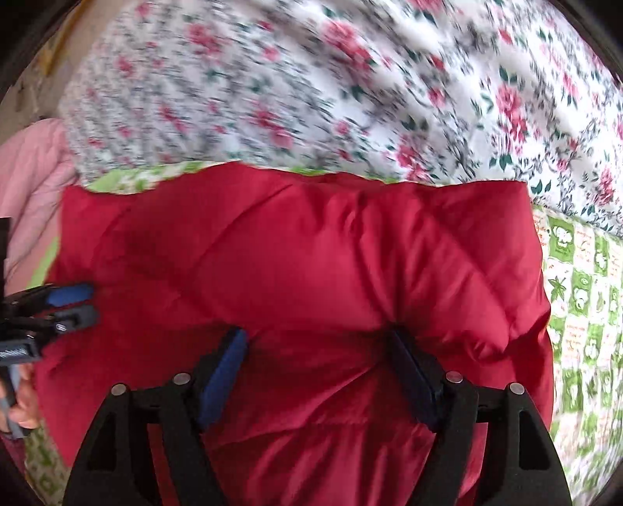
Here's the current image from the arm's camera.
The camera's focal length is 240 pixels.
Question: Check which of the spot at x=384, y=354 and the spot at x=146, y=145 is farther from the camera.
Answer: The spot at x=146, y=145.

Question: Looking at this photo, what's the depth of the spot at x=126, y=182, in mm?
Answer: 317 mm.

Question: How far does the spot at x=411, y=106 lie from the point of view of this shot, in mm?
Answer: 153 mm.

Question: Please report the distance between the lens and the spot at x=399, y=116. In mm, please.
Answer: 168 mm.

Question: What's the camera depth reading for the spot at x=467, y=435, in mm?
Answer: 43 mm.

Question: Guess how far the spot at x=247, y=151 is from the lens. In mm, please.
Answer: 249 mm.

